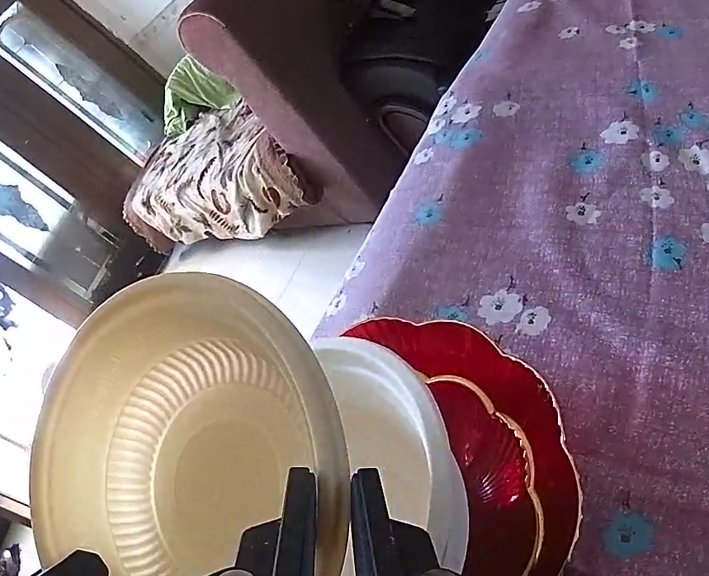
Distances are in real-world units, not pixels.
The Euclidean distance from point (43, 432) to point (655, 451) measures 0.26 m.
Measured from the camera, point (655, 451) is 0.18 m away.
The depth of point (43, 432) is 0.18 m.
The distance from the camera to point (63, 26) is 2.51 m.
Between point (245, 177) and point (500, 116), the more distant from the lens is point (245, 177).
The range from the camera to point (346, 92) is 1.40 m.
